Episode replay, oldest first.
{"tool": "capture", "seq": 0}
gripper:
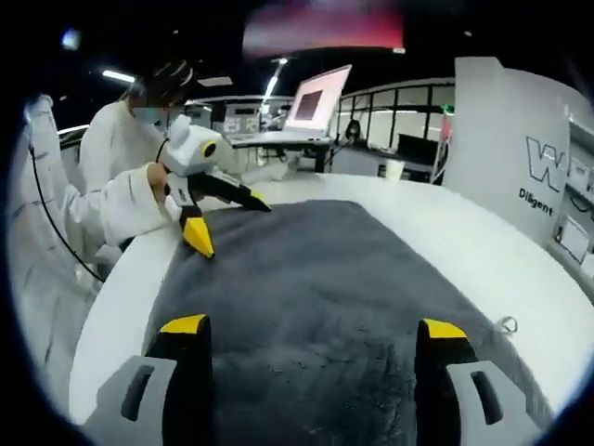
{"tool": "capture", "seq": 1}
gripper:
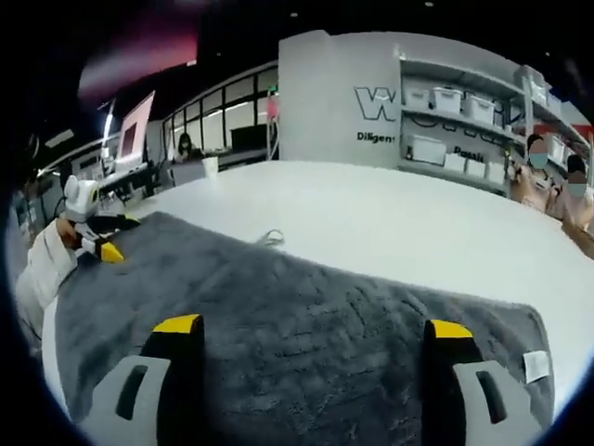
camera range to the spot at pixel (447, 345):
3 inches
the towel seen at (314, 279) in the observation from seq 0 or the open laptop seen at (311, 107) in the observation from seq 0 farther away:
the open laptop
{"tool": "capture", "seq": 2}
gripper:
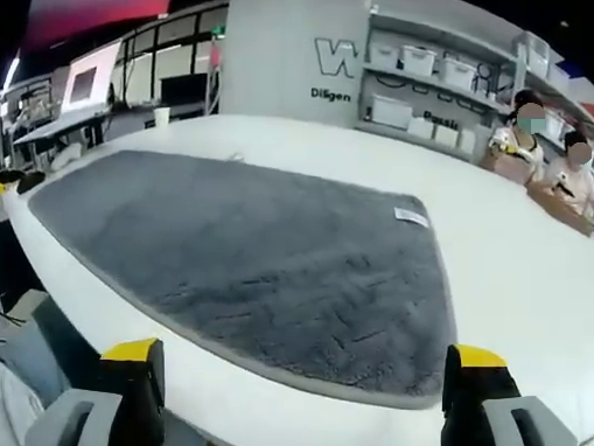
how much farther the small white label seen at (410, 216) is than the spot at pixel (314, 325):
6 inches
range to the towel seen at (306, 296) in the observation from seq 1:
7 inches
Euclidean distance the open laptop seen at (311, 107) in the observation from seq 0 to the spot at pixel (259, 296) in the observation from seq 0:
24 inches
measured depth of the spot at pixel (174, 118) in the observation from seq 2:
97 inches
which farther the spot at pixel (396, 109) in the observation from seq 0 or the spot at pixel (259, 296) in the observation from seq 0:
the spot at pixel (396, 109) in the observation from seq 0
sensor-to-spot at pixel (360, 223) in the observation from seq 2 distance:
12 inches
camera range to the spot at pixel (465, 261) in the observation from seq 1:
8 inches
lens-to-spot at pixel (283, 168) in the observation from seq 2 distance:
18 inches
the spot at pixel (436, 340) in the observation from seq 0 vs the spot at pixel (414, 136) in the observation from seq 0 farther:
the spot at pixel (414, 136) in the observation from seq 0
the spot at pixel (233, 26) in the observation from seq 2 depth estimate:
88 inches
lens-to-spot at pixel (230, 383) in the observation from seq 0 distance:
4 inches
